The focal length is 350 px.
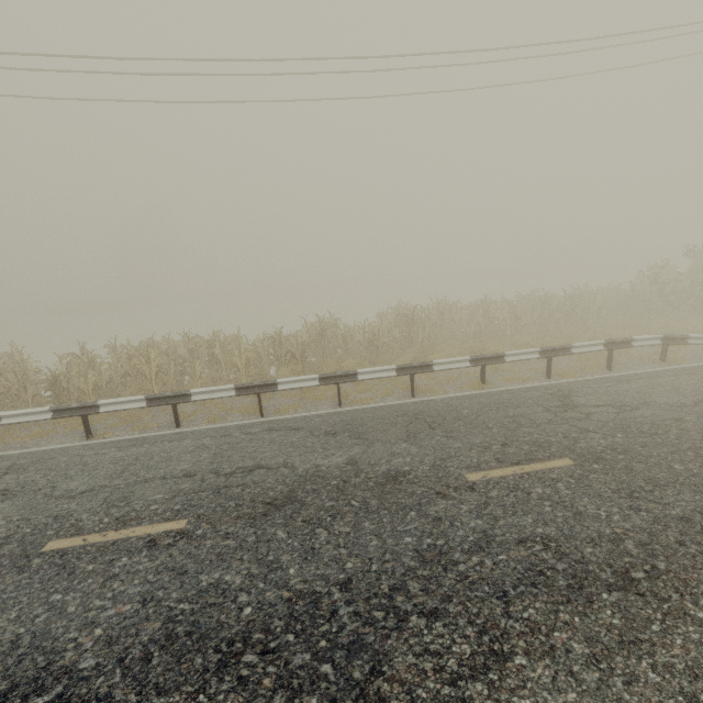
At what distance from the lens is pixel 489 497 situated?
4902 mm

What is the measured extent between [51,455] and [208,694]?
6872 mm

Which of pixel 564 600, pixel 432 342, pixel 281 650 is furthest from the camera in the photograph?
pixel 432 342

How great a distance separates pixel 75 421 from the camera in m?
9.18

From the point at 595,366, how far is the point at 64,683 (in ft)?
42.1

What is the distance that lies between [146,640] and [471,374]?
9794 millimetres

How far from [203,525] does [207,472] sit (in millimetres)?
1442

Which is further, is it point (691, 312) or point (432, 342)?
point (691, 312)

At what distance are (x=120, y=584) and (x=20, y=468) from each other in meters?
4.87

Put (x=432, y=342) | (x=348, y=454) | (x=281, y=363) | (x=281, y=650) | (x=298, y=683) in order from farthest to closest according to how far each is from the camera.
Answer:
(x=432, y=342), (x=281, y=363), (x=348, y=454), (x=281, y=650), (x=298, y=683)

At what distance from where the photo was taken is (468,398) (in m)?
8.73

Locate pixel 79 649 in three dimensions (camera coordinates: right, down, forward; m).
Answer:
(-2.53, 2.78, 3.28)

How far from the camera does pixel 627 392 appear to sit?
818 cm

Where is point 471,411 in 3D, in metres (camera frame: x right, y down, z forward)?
(2.68, 1.34, 7.84)

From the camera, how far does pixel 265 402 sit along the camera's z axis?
997cm

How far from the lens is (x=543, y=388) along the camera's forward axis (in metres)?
8.99

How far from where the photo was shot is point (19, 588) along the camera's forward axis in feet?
13.1

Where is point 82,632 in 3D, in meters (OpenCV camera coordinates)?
(-2.62, 2.74, 3.43)

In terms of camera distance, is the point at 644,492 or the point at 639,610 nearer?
the point at 639,610

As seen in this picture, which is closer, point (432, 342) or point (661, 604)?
point (661, 604)

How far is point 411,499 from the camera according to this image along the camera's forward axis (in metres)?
4.98

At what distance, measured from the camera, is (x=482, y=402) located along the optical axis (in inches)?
328
